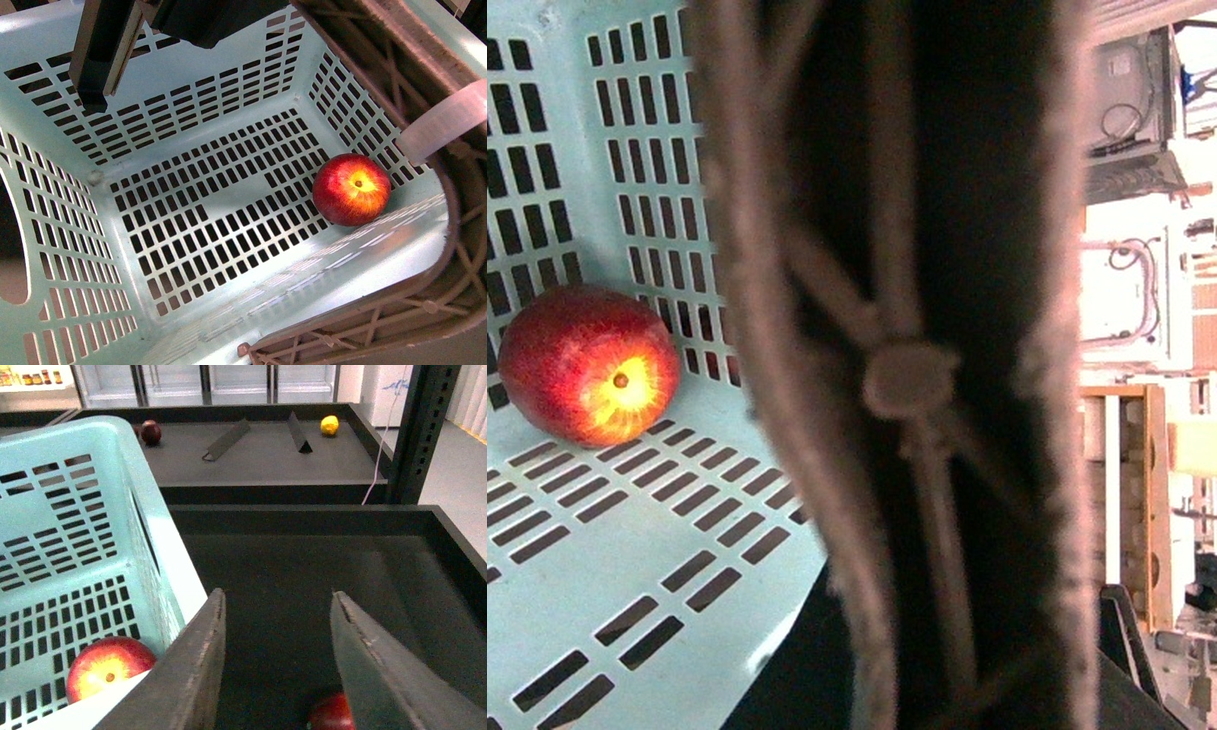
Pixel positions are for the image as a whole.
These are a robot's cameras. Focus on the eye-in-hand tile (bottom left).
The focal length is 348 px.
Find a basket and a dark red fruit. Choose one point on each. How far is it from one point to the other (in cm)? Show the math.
Basket: at (48, 513), depth ≈ 36.4 cm
Dark red fruit: at (150, 432), depth ≈ 127.1 cm
Difference across the image ≈ 36.4 cm
Depth difference = 127.1 - 36.4 = 90.7 cm
Total distance = sqrt(difference across the image^2 + depth difference^2) = sqrt(36.4^2 + 90.7^2) = 97.7 cm
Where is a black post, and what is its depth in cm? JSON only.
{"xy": [431, 400], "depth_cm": 66.1}
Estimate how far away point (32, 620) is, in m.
0.395
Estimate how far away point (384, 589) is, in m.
0.657
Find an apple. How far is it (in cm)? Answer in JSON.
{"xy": [108, 665], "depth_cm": 28.9}
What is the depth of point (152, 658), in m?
0.312
